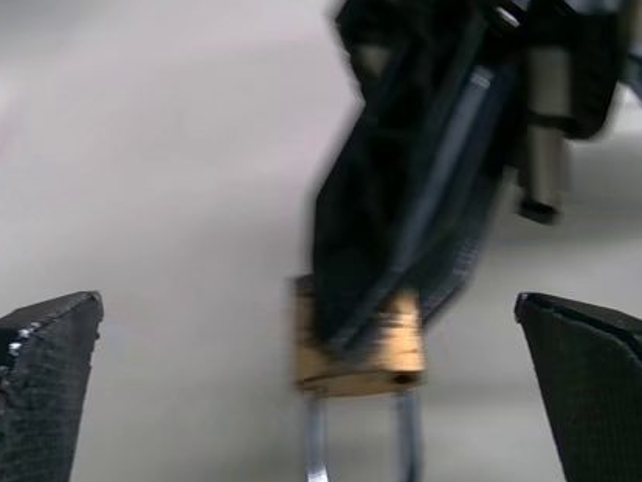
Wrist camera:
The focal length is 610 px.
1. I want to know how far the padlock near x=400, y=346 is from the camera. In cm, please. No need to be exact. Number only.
11
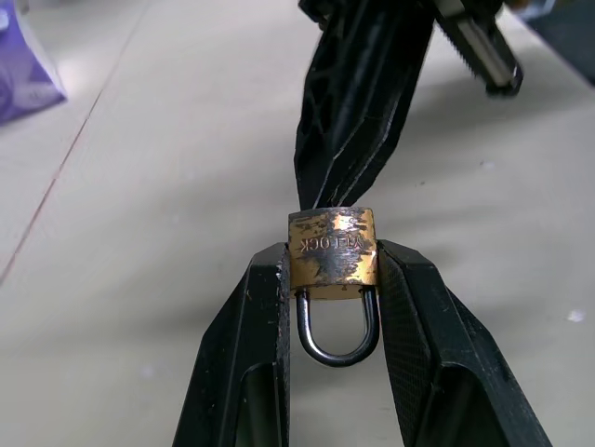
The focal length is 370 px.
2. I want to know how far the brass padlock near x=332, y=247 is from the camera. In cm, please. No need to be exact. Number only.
9
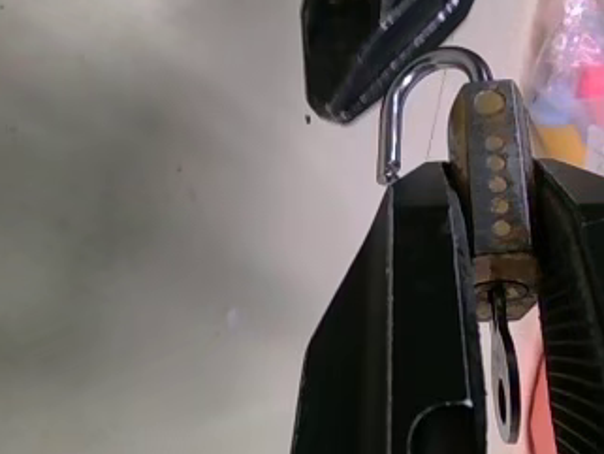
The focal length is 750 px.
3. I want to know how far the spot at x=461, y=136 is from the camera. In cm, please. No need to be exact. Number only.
9
